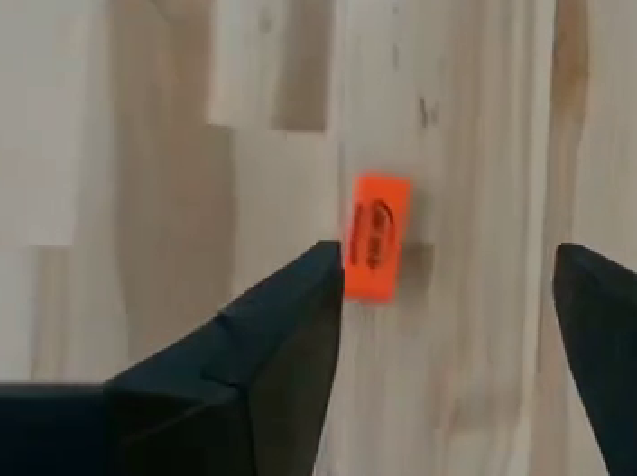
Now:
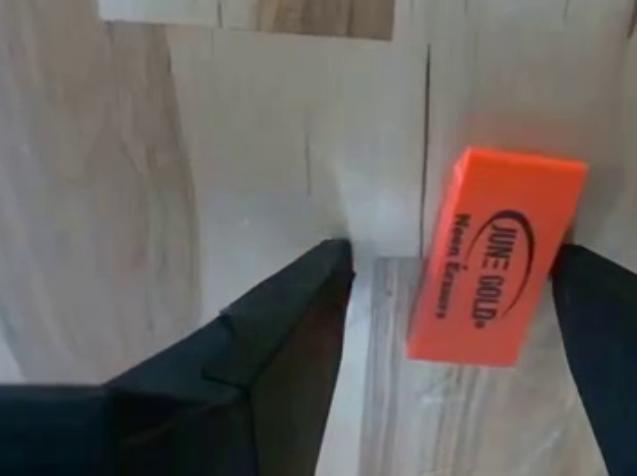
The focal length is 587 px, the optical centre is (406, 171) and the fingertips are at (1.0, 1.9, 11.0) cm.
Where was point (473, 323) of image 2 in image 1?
[369, 268]
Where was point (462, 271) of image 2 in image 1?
[362, 237]
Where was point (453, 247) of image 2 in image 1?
[356, 225]
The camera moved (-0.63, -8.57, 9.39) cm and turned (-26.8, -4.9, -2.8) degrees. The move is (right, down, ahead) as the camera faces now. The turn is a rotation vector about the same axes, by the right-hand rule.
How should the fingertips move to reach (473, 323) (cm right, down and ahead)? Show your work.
In image 1: (369, 268)
Lens distortion: small
Without the rotation = (369, 268) rotated by (26.8, 4.9, 2.8) degrees = (422, -14)
Parallax in y = -14 - 323 = -337 px
Pixels from centre = -14 - 171 = -185 px
Depth = (focal length * move down - pixels from centre * move ahead) / parallax = (587 * (-8.57) - (-185) * 9.39) / (-337) = (-5030.59 - (-1737.15)) / (-337) = -3293.44 / (-337) = 9.8 cm
Right of the camera = (x - centre x) * depth / focal length = (473 - 406) * 9.8 / 587 = 1.1 cm
Down from the camera = (y - centre y) * depth / focal length = (323 - 171) * 9.8 / 587 = 2.5 cm
From the fingertips = (right, down, depth) - fingertips = (1.1, 2.5, 9.8) - (1.0, 1.9, 11.0) = (0.1, 0.6, -1.2) cm
Between the fingers? yes
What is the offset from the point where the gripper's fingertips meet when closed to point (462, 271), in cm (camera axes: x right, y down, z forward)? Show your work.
In image 1: (362, 237)
Lens distortion: small
Without the rotation = (362, 237) rotated by (26.8, 4.9, 2.8) degrees = (416, -48)
Parallax in y = -48 - 271 = -319 px
Pixels from centre = -48 - 171 = -219 px
Depth = (focal length * move down - pixels from centre * move ahead) / parallax = (587 * (-8.57) - (-219) * 9.39) / (-319) = (-5030.59 - (-2056.41)) / (-319) = -2974.18 / (-319) = 9.3 cm
Right of the camera = (x - centre x) * depth / focal length = (462 - 406) * 9.3 / 587 = 0.9 cm
Down from the camera = (y - centre y) * depth / focal length = (271 - 171) * 9.3 / 587 = 1.6 cm
From the fingertips = (right, down, depth) - fingertips = (0.9, 1.6, 9.3) - (1.0, 1.9, 11.0) = (-0.1, -0.3, -1.7) cm
Between the fingers? yes
